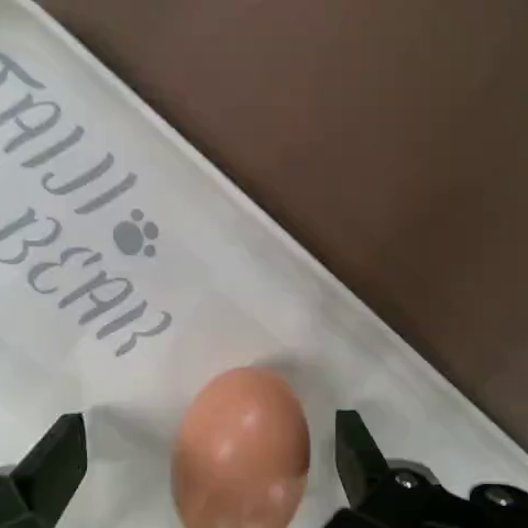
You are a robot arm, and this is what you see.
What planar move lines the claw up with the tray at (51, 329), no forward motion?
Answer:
left: 5.7 centimetres, up: 3.3 centimetres
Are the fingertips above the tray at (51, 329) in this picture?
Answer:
no
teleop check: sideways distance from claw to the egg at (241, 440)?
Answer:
right: 1.0 centimetres
